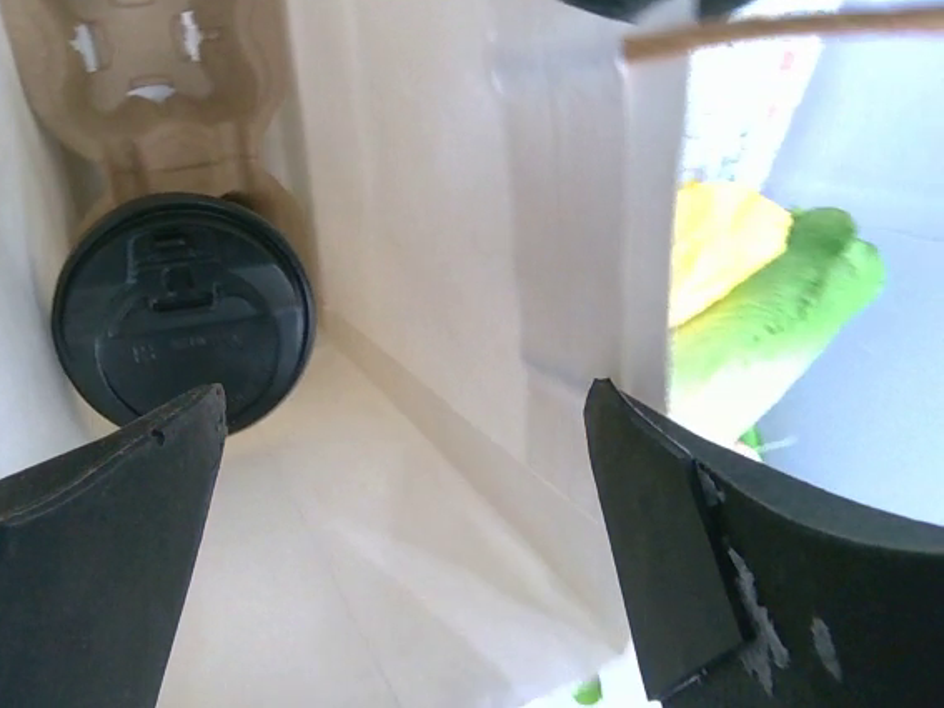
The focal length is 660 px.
### How far are the gripper fingertips from the black lid at <183, 292>?
a) 7.4 cm
b) 10.6 cm
b

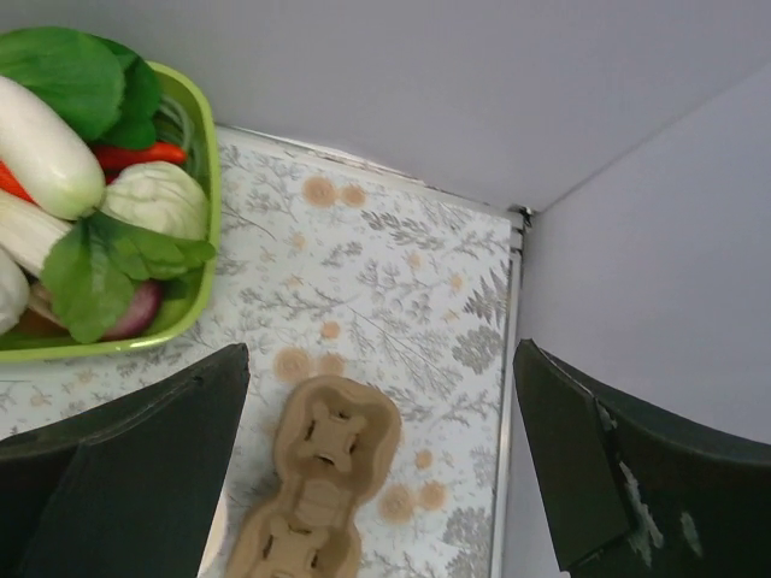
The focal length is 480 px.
### How far are the gripper fingertips from the green plastic tray at <186, 300>?
a) 12.3 cm
b) 19.9 cm
c) 32.2 cm
d) 7.6 cm
c

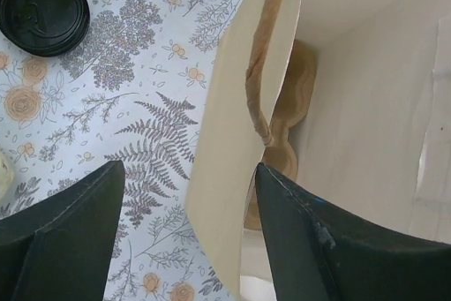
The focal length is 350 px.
### How far are the gripper fingertips from the black lid at <41, 10>?
a) 31.2 cm
b) 67.9 cm
c) 147.8 cm
a

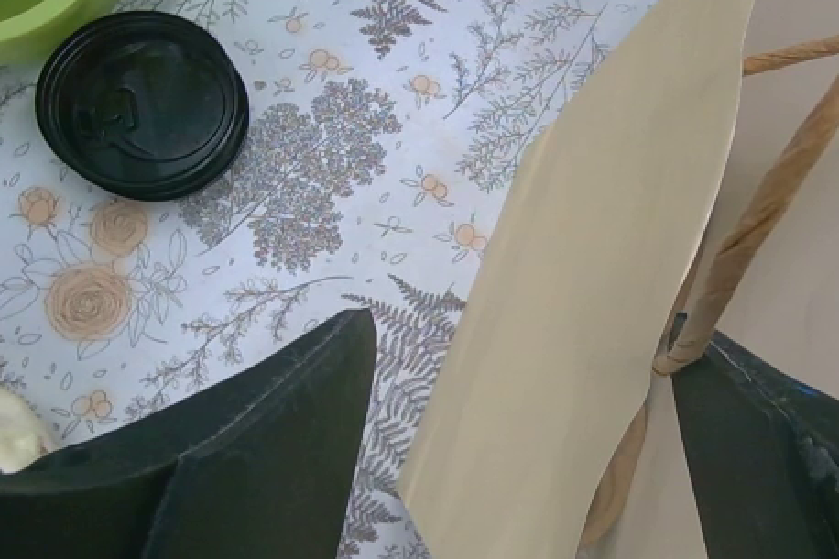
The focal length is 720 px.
### How far are the gripper fingertips from the lid at <141, 94>?
a) 14.3 cm
b) 30.0 cm
b

